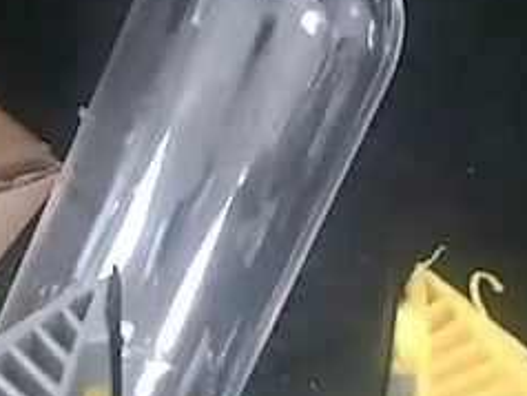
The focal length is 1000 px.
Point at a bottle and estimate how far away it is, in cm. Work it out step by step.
Pixel: (246, 74)
Edge pixels: (97, 92), (329, 202)
Size in the image = √((329 − 97)² + (202 − 92)²) = 257 px
Actual size ≈ 4.4 cm
Depth = focal length × actual size / size in the image = 1000 × 4.4 / 257 = 17.1 cm
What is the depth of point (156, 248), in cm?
16.0
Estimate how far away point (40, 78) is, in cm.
19.9
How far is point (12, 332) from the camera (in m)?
0.116
